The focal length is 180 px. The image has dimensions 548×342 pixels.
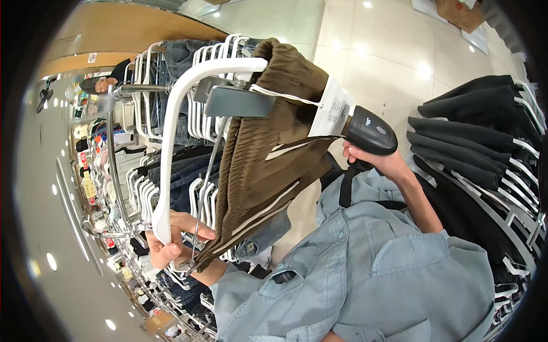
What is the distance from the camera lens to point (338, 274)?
0.208 meters

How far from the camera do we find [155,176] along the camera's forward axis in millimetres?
588

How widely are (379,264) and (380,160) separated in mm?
161

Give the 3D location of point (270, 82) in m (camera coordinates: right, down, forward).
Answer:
(-0.011, -0.065, 0.113)

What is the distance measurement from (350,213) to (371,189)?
0.303 feet

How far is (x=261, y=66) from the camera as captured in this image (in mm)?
98

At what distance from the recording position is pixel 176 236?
0.604 feet

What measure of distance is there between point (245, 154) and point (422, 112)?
1541 mm

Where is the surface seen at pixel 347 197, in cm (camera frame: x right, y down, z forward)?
(16.3, 6.4, 44.5)

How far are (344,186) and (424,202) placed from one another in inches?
9.15

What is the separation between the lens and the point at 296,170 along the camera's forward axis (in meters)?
0.368

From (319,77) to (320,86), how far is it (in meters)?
0.015

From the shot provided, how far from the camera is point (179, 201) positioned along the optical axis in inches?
25.68

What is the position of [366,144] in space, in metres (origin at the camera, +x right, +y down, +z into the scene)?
(0.116, -0.041, 0.231)

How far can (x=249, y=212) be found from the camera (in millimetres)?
283

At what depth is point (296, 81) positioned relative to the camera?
129 mm

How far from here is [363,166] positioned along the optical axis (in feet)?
1.107
